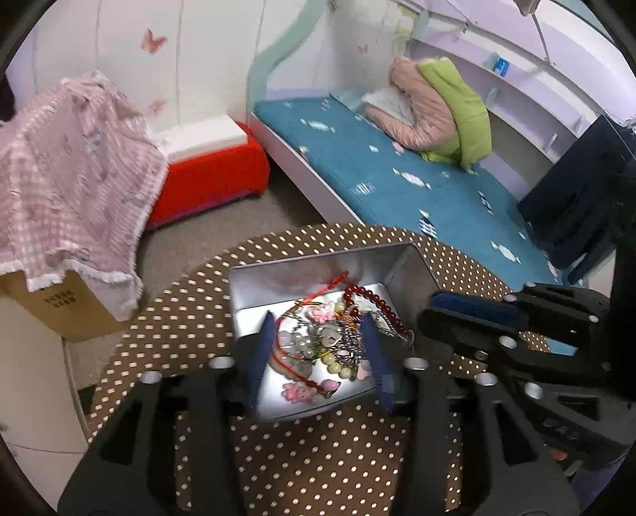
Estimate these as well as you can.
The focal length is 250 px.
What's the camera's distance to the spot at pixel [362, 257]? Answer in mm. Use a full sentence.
The z-distance from the camera to the spot at pixel [362, 257] is 183 mm.
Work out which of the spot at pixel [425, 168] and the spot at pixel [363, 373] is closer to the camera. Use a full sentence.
Depth-wise, of the spot at pixel [425, 168] and the spot at pixel [363, 373], the nearer is the spot at pixel [363, 373].
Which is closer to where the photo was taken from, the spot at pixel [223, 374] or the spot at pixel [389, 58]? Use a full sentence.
Of the spot at pixel [223, 374] and the spot at pixel [389, 58], the one in front from the camera's view is the spot at pixel [223, 374].
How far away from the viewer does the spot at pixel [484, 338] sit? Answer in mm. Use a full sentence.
Along the camera's viewing axis, the spot at pixel [484, 338] is 91 mm out.
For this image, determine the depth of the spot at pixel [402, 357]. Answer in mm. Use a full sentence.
The distance from the camera to the spot at pixel [402, 357] is 85 mm.
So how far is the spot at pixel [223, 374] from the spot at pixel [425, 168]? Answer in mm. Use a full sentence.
The real-world distance between the spot at pixel [223, 374] and the spot at pixel [425, 168] is approximately 1179 mm.
